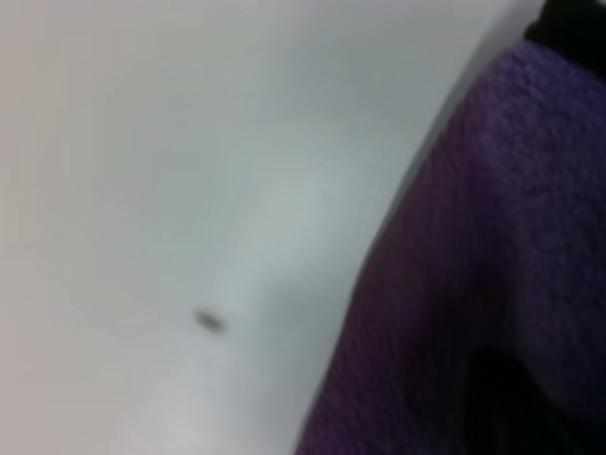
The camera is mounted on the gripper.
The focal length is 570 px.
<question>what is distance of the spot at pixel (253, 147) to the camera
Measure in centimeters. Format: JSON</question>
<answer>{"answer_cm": 13.0}</answer>
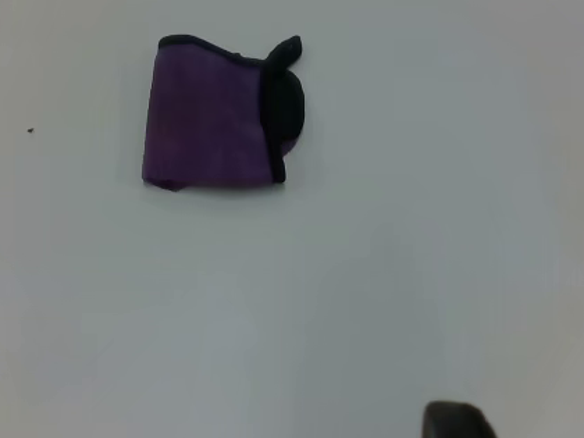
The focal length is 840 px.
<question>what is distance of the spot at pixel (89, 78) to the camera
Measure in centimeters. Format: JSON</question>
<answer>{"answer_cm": 61.7}</answer>
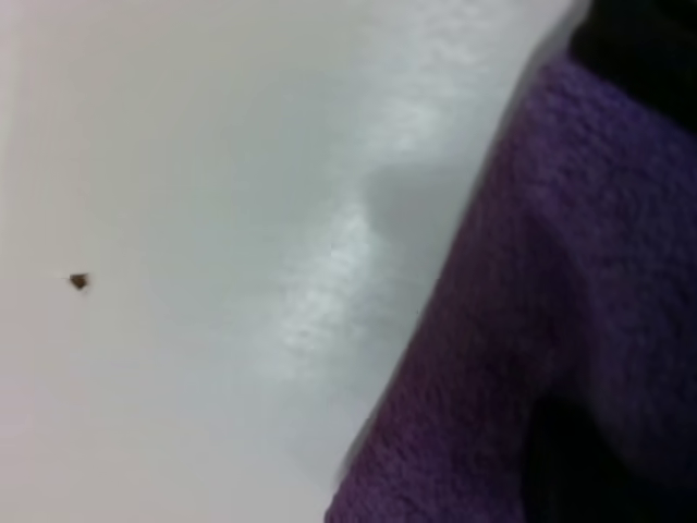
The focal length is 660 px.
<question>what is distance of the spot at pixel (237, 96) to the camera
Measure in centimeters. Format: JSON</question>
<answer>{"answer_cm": 11.9}</answer>
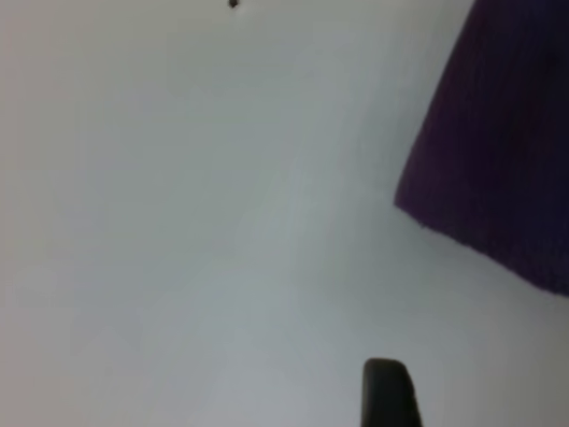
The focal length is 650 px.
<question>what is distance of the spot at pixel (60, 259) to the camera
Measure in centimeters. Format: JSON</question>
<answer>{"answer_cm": 27.0}</answer>
